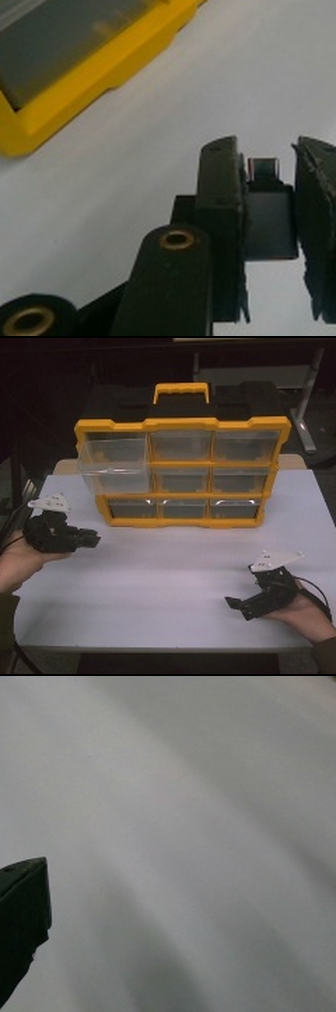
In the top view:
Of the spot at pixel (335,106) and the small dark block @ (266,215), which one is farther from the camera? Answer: The spot at pixel (335,106).
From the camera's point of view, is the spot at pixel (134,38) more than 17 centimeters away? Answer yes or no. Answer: Yes.
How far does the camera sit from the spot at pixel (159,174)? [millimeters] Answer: Roughly 248 millimeters.
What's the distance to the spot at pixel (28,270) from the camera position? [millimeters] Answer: Roughly 226 millimeters.
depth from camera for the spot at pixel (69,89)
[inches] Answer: Roughly 9.6 inches.
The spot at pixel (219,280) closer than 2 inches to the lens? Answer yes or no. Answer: No.
